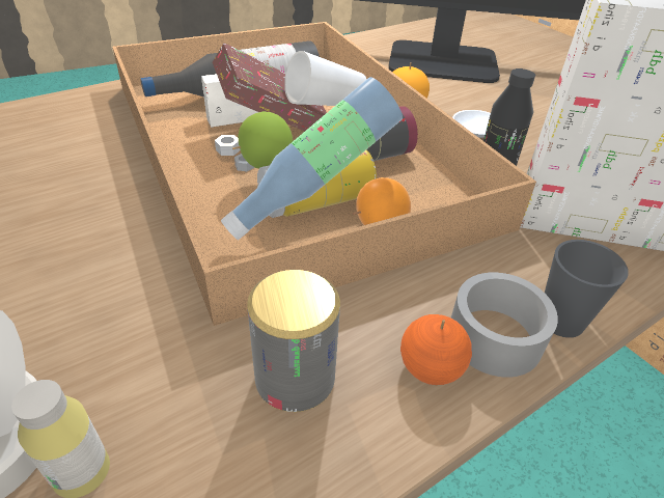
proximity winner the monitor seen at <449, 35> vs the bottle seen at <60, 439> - the bottle
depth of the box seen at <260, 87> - 28 inches
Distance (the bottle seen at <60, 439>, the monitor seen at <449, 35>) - 39 inches
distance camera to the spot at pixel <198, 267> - 20 inches
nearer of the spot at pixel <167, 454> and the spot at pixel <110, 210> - the spot at pixel <167, 454>
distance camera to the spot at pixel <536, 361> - 19 inches
